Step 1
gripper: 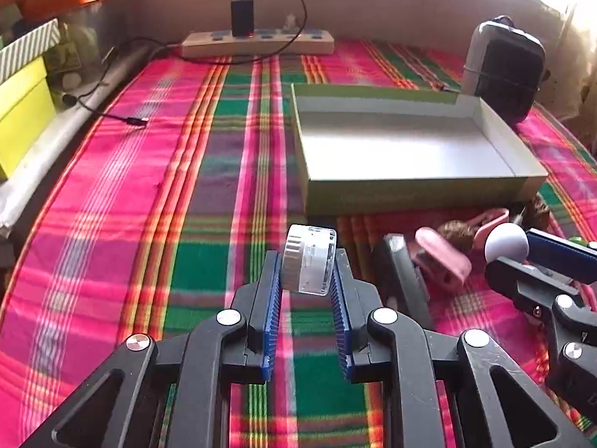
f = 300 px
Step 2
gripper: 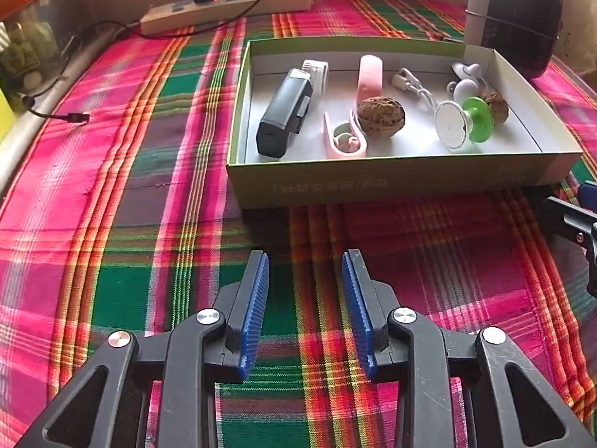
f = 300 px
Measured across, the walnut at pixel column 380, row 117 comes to 3 cm.
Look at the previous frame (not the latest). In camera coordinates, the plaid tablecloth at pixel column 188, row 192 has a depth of 23 cm.
